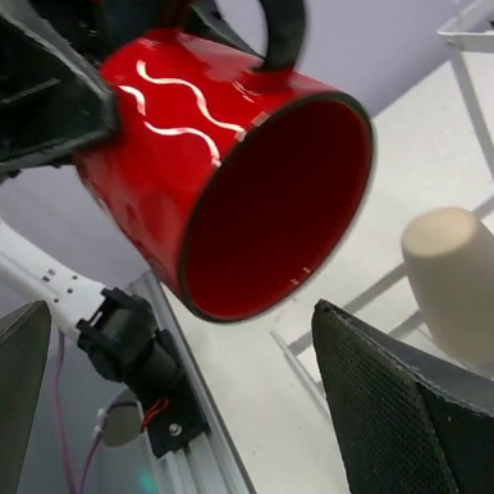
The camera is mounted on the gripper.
[request] Would the red cup at (211, 167) have to move rightward in the image to sit directly above or below the tan cup at (467, 282)?
[reply] yes
[request] If a spotlight sweeping sideways lit the tan cup at (467, 282) first and then the red cup at (211, 167), which way was it moving, right or left?
[reply] left
[request] Sweeping your gaze up the frame from its lower edge, which would you notice first, the tan cup at (467, 282) or the red cup at (211, 167)?
[reply] the tan cup
[request] With equal real widths, which would appear wider in the image: the red cup at (211, 167) or the tan cup at (467, 282)?
[reply] the red cup
[request] If the photo is cropped starting at the upper edge, would the tan cup at (467, 282) be removed before the red cup at (211, 167)?
[reply] no
